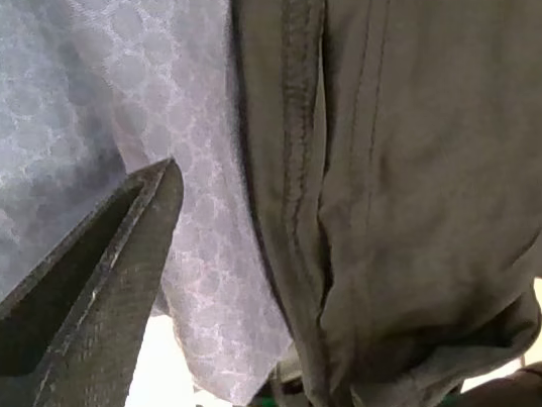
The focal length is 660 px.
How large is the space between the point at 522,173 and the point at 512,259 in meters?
0.032

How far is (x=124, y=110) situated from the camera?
0.134 metres

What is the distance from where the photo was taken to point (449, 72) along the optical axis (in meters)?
0.184

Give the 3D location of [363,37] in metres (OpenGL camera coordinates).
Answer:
(0.023, 0.041, -0.163)

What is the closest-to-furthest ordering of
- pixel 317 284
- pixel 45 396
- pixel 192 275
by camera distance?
pixel 45 396 → pixel 192 275 → pixel 317 284

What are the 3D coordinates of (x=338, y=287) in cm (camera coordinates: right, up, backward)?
(2.2, -2.7, -20.9)

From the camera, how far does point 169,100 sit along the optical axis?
135 millimetres

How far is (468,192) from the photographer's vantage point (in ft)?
0.676

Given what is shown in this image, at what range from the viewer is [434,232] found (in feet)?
0.690

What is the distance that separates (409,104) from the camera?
7.23 inches

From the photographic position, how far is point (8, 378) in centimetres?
8.1

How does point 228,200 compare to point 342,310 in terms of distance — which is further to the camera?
point 342,310

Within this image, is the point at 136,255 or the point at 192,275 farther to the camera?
the point at 192,275

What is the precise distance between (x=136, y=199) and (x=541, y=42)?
141 mm

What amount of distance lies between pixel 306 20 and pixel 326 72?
17 millimetres

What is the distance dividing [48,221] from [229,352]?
0.052 meters

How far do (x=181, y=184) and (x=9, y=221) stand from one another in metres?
0.051

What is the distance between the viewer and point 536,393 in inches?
16.88

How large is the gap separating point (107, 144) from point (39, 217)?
0.91 inches

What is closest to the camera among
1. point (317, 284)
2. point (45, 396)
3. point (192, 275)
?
point (45, 396)

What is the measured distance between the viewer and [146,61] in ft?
0.429

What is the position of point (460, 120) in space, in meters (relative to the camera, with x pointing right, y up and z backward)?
(0.057, 0.025, -0.193)
